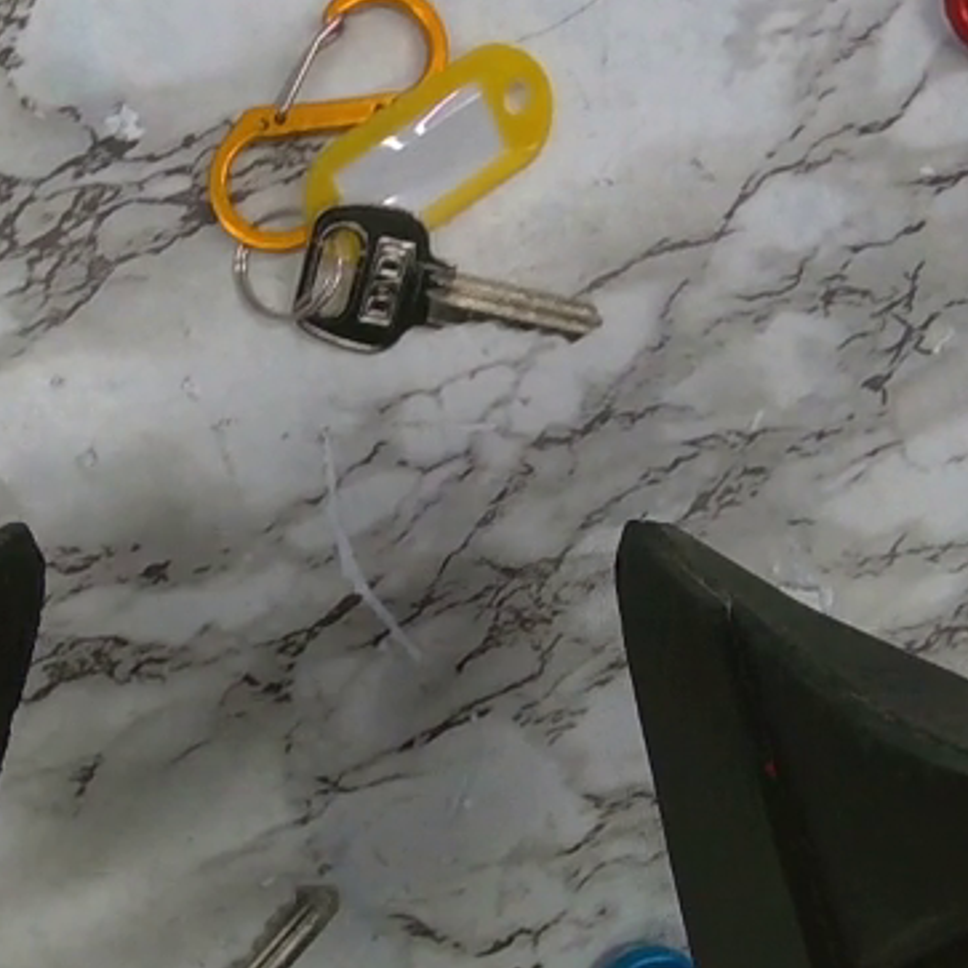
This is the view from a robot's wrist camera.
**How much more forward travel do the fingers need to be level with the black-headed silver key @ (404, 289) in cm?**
Approximately 4.7 centimeters

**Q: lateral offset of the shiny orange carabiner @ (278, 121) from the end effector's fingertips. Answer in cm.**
Left by 0.9 centimeters

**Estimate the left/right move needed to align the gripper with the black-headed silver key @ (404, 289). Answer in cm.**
Right by 1.2 centimeters

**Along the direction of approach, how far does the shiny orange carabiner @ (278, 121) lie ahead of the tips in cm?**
Approximately 6.8 centimeters

